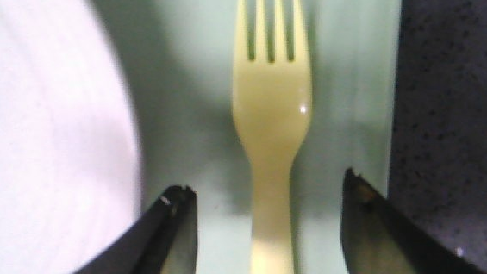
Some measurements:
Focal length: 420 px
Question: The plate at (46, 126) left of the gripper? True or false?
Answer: True

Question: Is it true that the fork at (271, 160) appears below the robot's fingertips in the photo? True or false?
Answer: False

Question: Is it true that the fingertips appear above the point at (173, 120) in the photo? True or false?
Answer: False

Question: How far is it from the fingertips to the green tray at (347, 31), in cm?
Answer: 6.1 cm

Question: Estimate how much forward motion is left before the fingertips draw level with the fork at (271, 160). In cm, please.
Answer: 2.6 cm

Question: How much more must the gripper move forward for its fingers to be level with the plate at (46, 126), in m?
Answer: 0.035 m

